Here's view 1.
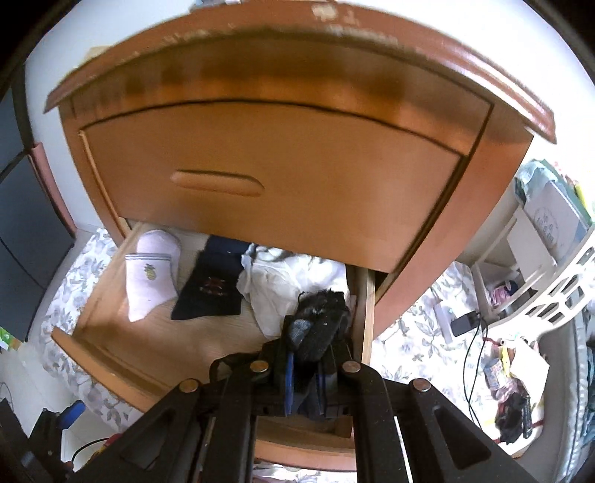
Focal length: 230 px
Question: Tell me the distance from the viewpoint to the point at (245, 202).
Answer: Around 176 mm.

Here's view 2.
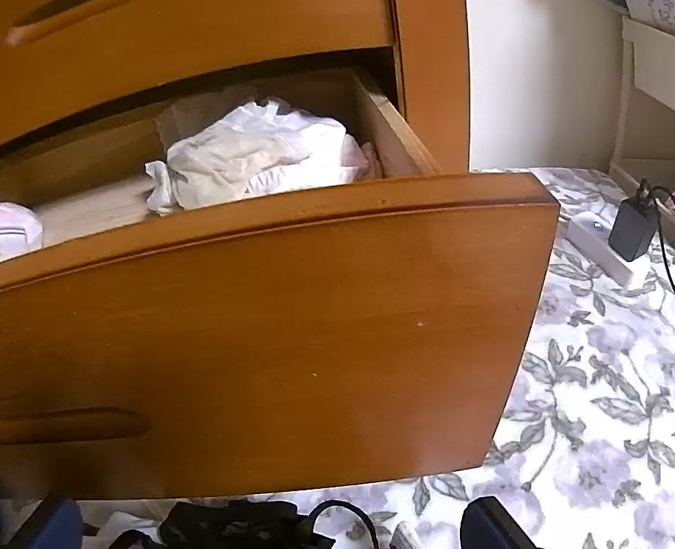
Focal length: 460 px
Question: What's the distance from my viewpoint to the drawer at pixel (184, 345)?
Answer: Around 135 mm.

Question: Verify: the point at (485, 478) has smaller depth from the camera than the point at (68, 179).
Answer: Yep.

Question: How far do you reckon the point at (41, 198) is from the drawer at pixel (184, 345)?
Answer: Around 371 mm.

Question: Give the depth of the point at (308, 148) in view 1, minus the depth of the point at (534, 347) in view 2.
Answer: -281 mm.

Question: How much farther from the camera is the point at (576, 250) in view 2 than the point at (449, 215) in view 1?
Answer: 388 mm.

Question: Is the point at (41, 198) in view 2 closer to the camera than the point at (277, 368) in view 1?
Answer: Nope.

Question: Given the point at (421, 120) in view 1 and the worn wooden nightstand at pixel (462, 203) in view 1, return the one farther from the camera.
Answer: The worn wooden nightstand at pixel (462, 203) in view 1.

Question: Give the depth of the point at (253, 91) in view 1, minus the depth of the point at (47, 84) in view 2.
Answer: -141 mm.

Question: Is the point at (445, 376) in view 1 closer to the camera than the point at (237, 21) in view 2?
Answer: Nope.

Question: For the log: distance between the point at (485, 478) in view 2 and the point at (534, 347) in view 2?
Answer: Around 149 mm.

